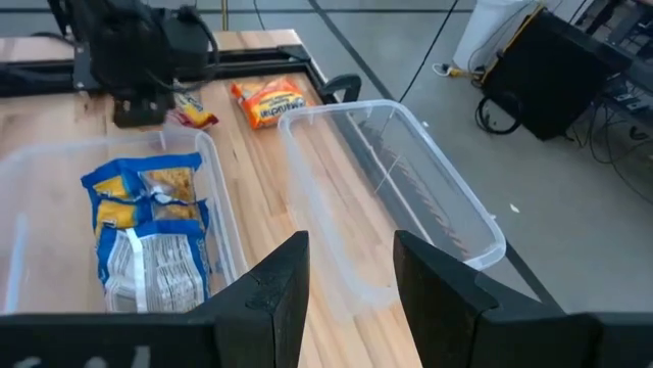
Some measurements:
Of pixel x=633, y=166 and pixel x=141, y=281, nearest the camera position is pixel x=141, y=281.
The depth of pixel x=507, y=180 exceeds that of pixel x=183, y=189 by one hundred sixty centimetres.
The image puts pixel x=530, y=67 at a depth of two hundred twelve centimetres.
Comparing pixel x=557, y=52 and pixel x=543, y=245, the smaller distance from the camera belongs to pixel x=543, y=245.
Pixel x=183, y=189 and pixel x=633, y=166 are two hundred ninety-five centimetres apart.
The distance from pixel x=530, y=67 to pixel x=507, y=180 is seventy-eight centimetres.
Straight-line distance, pixel x=557, y=52 to pixel x=543, y=245: one hundred nineteen centimetres.
